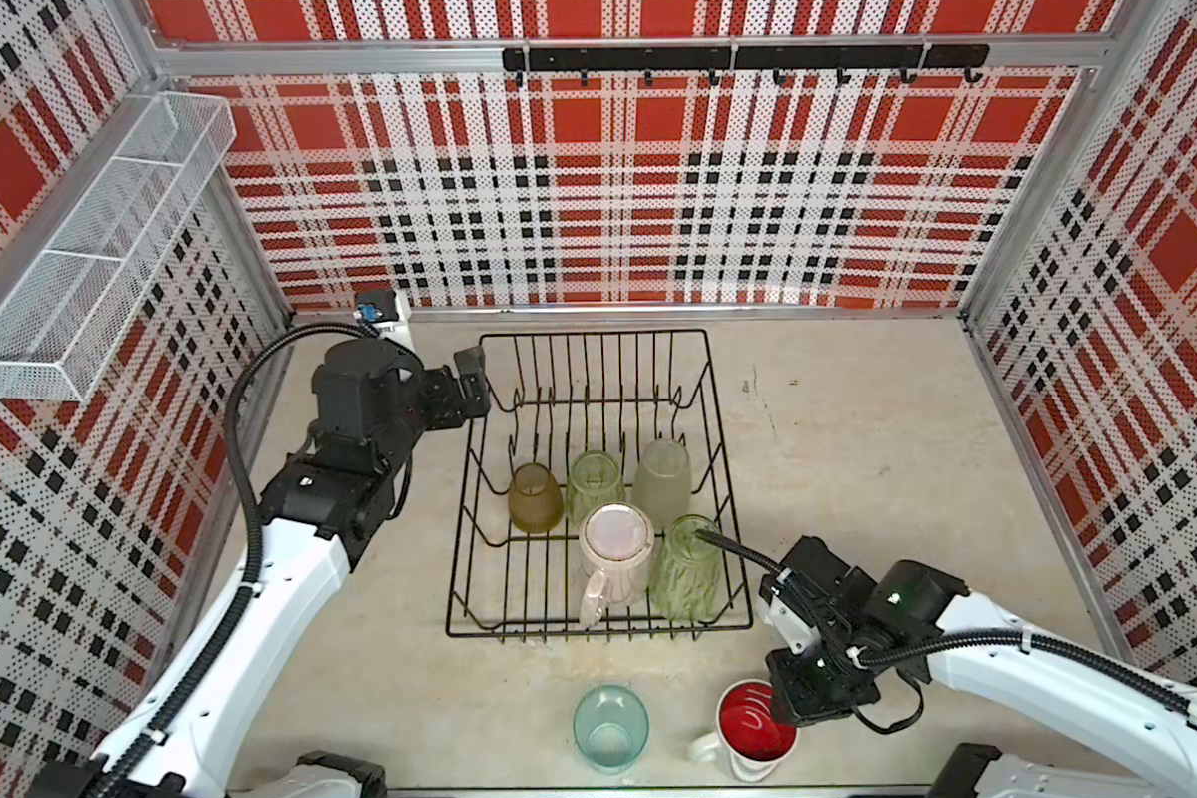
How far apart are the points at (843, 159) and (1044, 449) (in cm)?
52.6
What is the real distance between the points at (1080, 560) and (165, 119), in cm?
133.2
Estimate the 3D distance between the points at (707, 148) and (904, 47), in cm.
27.9
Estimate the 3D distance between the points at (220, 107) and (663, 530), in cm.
73.6
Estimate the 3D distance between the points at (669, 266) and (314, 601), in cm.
86.9
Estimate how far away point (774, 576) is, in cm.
65.2
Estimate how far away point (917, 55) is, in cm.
89.9
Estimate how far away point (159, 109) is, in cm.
89.1
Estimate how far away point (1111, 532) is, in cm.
95.7
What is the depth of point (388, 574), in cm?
95.4
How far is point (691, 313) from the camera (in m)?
1.328
